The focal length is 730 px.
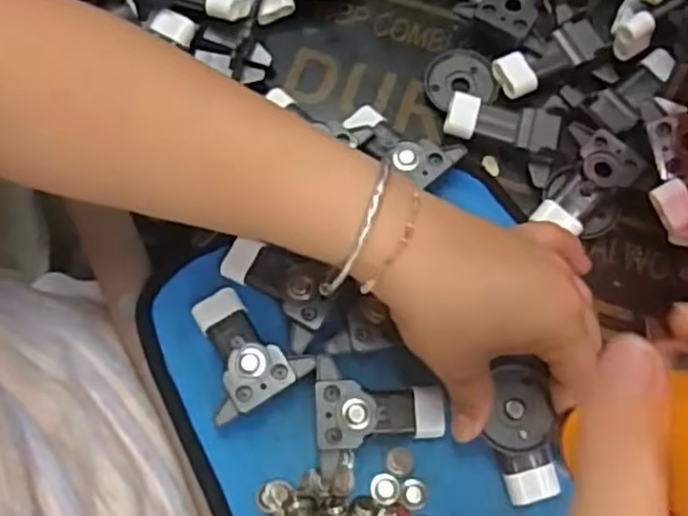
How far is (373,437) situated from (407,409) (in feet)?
0.072

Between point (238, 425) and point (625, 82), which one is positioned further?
point (625, 82)

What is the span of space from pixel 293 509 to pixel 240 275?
12.2cm

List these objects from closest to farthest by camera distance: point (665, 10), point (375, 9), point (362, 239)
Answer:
point (362, 239) → point (665, 10) → point (375, 9)

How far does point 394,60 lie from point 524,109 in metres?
0.084

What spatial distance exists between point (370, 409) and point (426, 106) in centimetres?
18.5

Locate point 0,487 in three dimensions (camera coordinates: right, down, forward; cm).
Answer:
(-12.2, 8.2, 26.0)

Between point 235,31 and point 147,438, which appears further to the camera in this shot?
point 235,31

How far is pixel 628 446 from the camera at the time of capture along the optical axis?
16.5cm

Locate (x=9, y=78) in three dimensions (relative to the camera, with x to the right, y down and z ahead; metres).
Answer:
(-0.123, -0.066, 0.269)

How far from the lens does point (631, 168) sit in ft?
1.299

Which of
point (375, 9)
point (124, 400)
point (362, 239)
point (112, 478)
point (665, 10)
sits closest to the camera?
point (362, 239)

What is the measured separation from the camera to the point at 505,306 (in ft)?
0.955

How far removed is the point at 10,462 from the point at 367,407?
0.521ft

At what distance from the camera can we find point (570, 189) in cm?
39.4

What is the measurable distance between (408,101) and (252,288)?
0.476 feet

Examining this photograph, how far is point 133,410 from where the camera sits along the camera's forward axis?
36.3 centimetres

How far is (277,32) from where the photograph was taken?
1.493ft

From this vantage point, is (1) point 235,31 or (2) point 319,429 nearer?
(2) point 319,429

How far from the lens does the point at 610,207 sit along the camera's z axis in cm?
39.6

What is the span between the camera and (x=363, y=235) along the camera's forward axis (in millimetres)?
286

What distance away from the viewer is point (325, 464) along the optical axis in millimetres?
358

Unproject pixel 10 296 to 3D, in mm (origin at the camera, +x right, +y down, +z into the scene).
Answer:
(-182, 21, 399)
